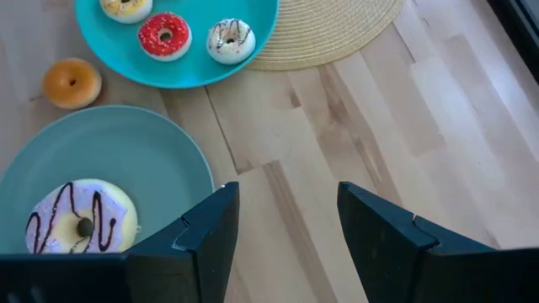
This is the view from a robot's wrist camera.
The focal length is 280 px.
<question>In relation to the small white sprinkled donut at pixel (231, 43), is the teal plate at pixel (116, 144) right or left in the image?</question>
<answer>left</answer>
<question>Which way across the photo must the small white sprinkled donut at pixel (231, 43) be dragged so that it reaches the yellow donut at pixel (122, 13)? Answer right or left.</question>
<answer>left</answer>
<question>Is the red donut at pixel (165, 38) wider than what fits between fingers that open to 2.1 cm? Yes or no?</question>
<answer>yes</answer>
